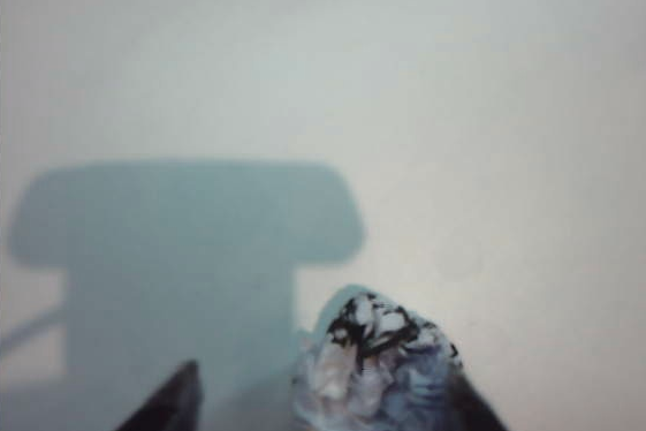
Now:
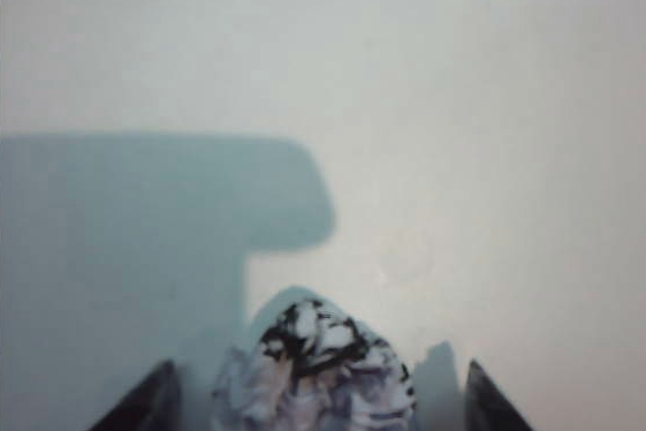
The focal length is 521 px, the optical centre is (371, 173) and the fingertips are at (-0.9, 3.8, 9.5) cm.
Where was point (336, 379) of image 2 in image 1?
[395, 359]
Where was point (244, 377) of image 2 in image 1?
[318, 363]
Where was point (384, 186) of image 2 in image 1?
[433, 198]
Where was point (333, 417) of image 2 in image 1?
[396, 392]
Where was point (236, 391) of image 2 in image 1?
[312, 375]
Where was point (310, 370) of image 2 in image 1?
[371, 351]
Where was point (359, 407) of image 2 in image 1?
[417, 380]
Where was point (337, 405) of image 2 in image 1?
[398, 380]
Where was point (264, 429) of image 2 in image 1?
[338, 407]
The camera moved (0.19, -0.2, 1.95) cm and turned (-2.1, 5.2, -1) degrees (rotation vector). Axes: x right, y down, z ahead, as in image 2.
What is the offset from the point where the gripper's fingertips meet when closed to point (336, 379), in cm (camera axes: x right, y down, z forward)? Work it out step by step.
In image 1: (395, 359)
Lens distortion: small
With the camera's turn undone = (395, 359) rotated by (2.1, -5.2, 1) degrees = (345, 338)
Disparity in y = 338 - 379 = -41 px
Pixels from centre = 338 - 173 = 165 px
Depth = (focal length · move down - pixels from centre · move ahead) / disparity = (521 · (-0.2) - 165 · 1.95) / (-41) = (-104.2 - 321.75) / (-41) = -425.95 / (-41) = 10.4 cm
Right of the camera = (x - centre x) · depth / focal length = (336 - 371) · 10.4 / 521 = -0.7 cm
Down from the camera = (y - centre y) · depth / focal length = (379 - 173) · 10.4 / 521 = 4.1 cm
Offset = (right, down, depth) - fingertips = (-0.7, 4.1, 10.4) - (-0.9, 3.8, 9.5) = (0.2, 0.3, 0.9) cm
Between the fingers? maybe
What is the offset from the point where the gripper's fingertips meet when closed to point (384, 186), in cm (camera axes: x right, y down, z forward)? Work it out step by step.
In image 1: (433, 198)
Lens distortion: small
With the camera's turn undone = (433, 198) rotated by (2.1, -5.2, 1) degrees = (385, 179)
Disparity in y = 179 - 186 = -7 px, too small to triangulate
Depth ≈ 12.1 cm
Right of the camera = (x - centre x) · depth / focal length = (384 - 371) · 12.1 / 521 = 0.3 cm
Down from the camera = (y - centre y) · depth / focal length = (186 - 173) · 12.1 / 521 = 0.3 cm
Offset = (right, down, depth) - fingertips = (0.3, 0.3, 12.1) - (-0.9, 3.8, 9.5) = (1.2, -3.5, 2.6) cm
Between the fingers? no
